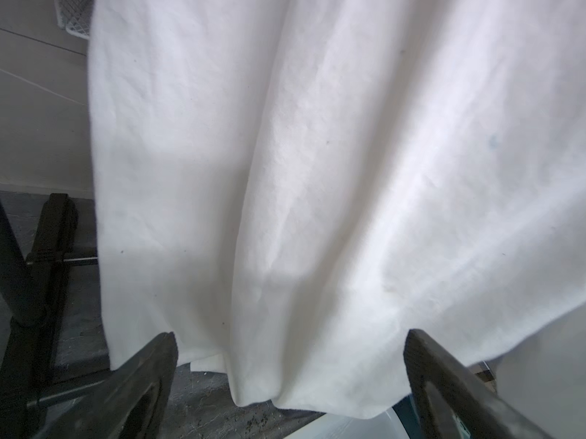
which farther point (391, 118) or point (205, 160):
Point (205, 160)
estimated 3D distance, point (329, 400) to point (64, 130):
51 cm
distance from camera to point (51, 263):
32 cm
